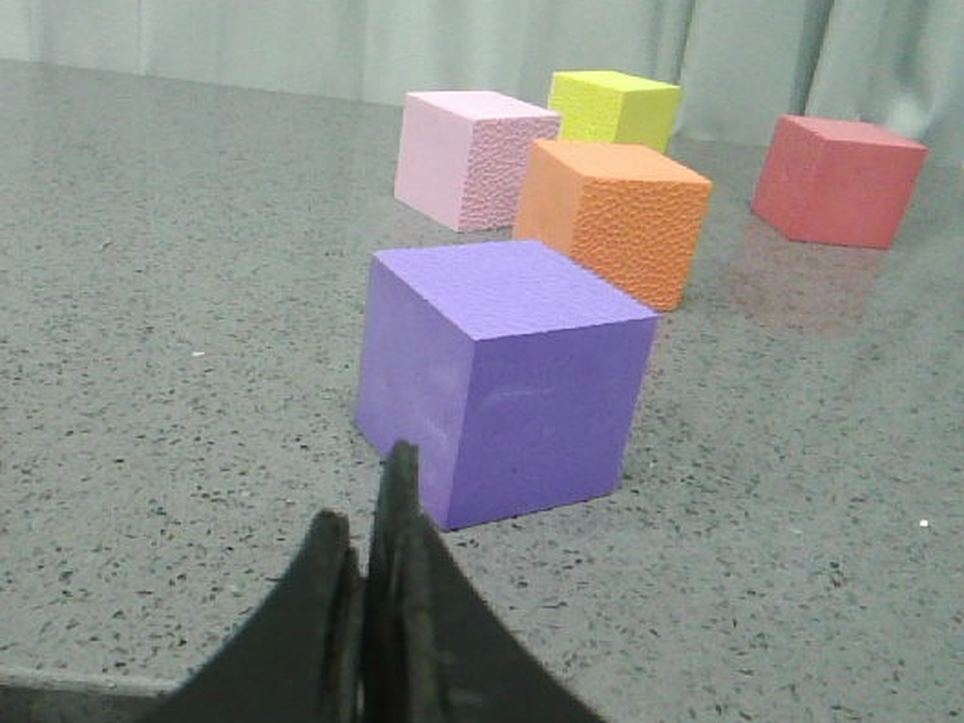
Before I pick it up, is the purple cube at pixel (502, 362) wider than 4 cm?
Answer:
yes
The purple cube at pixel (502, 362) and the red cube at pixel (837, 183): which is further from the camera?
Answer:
Looks like the red cube.
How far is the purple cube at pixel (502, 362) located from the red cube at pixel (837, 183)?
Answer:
About 37.6 cm.
